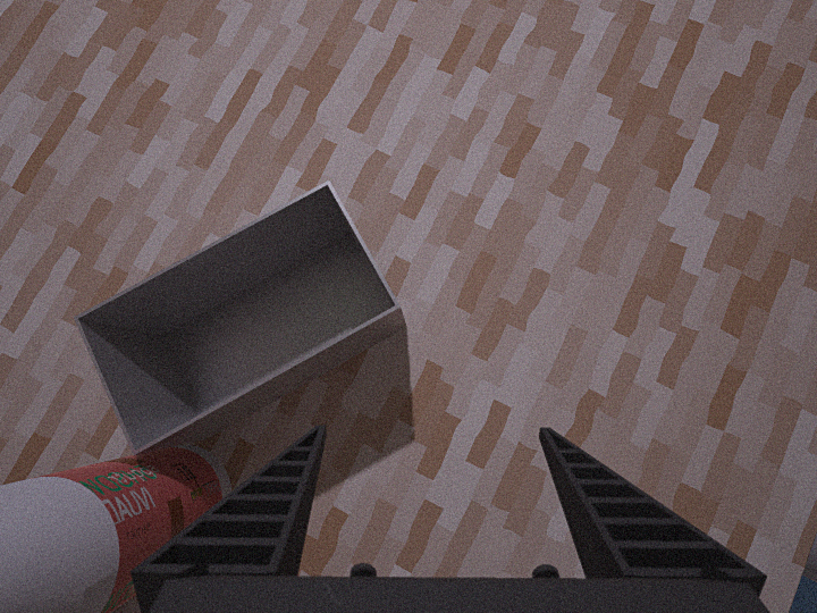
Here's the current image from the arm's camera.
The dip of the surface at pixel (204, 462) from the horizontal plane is 90°.
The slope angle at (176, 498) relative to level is 90°.
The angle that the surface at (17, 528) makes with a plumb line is 29°.
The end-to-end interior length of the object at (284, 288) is 15 cm.
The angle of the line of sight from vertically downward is 10°.
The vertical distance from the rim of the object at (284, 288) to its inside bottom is 8 cm.
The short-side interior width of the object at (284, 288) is 8 cm.
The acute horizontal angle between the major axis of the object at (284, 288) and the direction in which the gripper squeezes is 30°.
